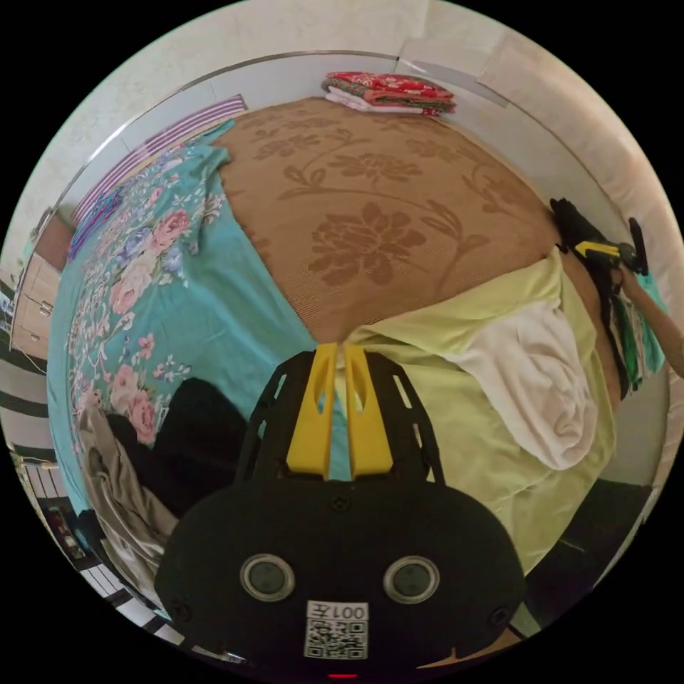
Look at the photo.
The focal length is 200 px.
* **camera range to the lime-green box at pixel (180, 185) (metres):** no lime-green box visible
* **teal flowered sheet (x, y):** (178, 299)
